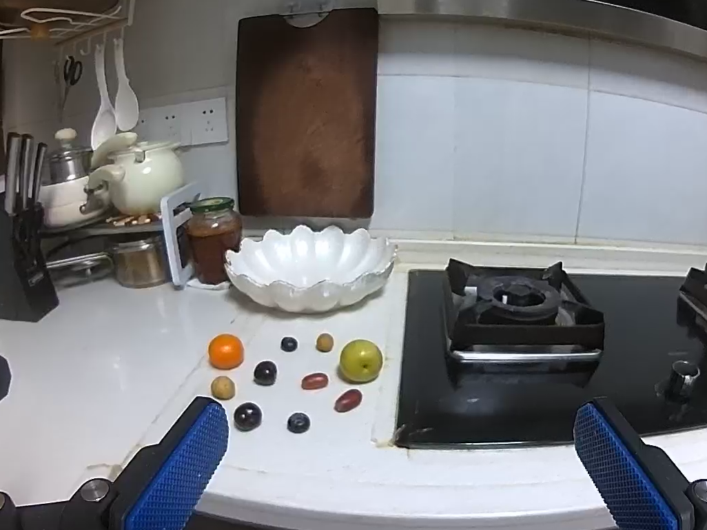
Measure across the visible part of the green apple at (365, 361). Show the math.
Actual span: about 4.8 cm
Endpoints: (339, 360), (382, 363)
Apparent span = sqrt((382 - 339)^2 + (363 - 360)^2) = 43 px
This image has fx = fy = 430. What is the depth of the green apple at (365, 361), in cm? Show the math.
Distance from the camera = focal length * actual span / apparent span = 430 * 4.8 / 43 = 48.0 cm
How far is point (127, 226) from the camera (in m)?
0.634
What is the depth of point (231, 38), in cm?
69.3
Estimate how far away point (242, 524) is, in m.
0.347
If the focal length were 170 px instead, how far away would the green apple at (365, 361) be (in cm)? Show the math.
Distance from the camera = focal length * actual span / apparent span = 170 * 4.8 / 43 = 19.0 cm
